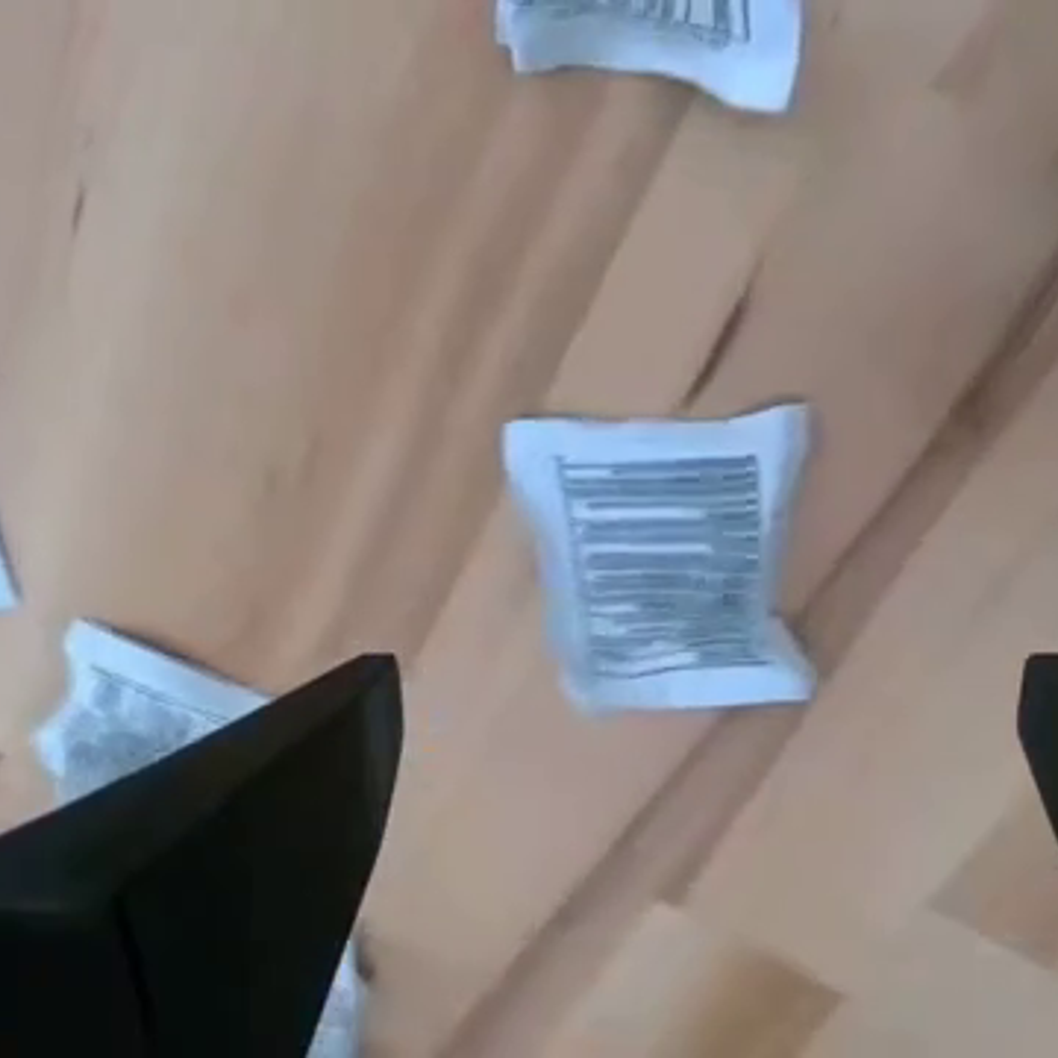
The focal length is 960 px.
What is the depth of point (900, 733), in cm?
17.6
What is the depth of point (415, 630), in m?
0.182
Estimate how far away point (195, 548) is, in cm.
18.1
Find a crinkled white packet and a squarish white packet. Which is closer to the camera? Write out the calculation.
Crinkled white packet: pixel (650, 498), depth ≈ 16.2 cm
Squarish white packet: pixel (718, 45), depth ≈ 13.8 cm
Compare the depths: 13.8 < 16.2
Closer to the camera: squarish white packet
